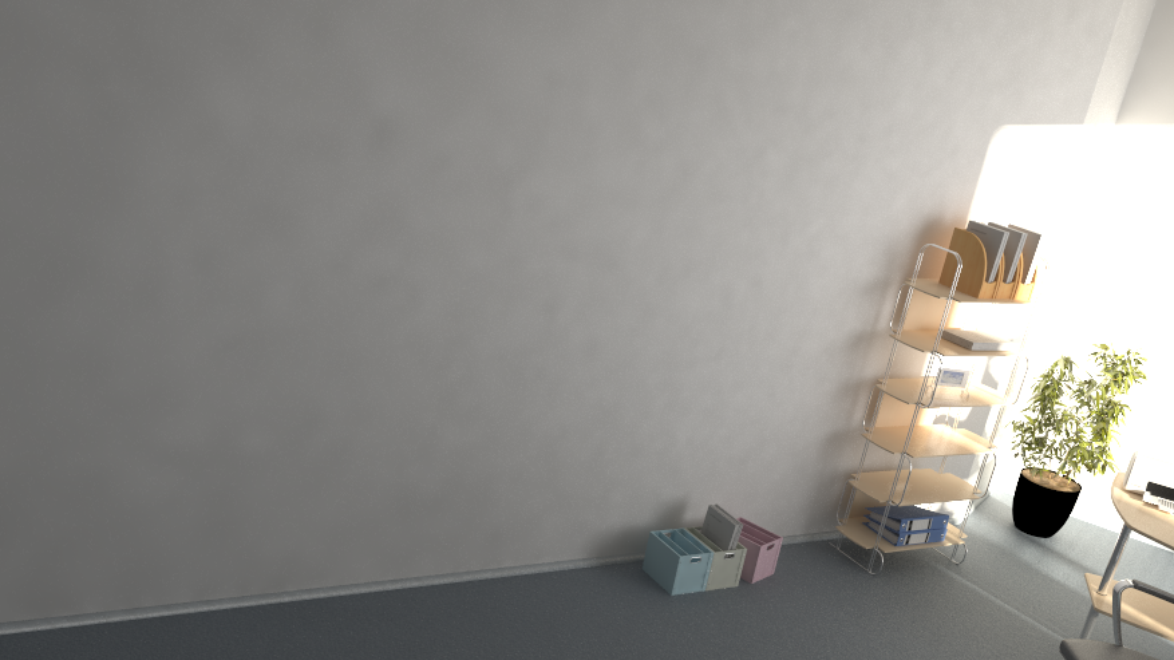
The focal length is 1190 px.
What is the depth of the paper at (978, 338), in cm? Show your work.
Endpoints: (942, 334), (1014, 348)
Actual size ≈ 34.6 cm
Apparent size = √((1014 - 942)² + (348 - 334)²) = 73 px
Depth = focal length · actual size / apparent size = 1190 · 34.6 / 73 = 564.0 cm
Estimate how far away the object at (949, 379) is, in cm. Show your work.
Endpoints: (924, 372), (972, 372)
Actual size ≈ 22.9 cm
Apparent size = 972 - 924 = 48 px
Depth = focal length · actual size / apparent size = 1190 · 22.9 / 48 = 567.7 cm
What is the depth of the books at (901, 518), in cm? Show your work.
Endpoints: (865, 519), (948, 519)
Actual size ≈ 41.6 cm
Apparent size = 948 - 865 = 83 px
Depth = focal length · actual size / apparent size = 1190 · 41.6 / 83 = 596.4 cm
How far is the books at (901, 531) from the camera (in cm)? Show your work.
Endpoints: (864, 525), (946, 528)
Actual size ≈ 41.0 cm
Apparent size = √((946 - 864)² + (528 - 525)²) = 82 px
Depth = focal length · actual size / apparent size = 1190 · 41.0 / 82 = 595.0 cm
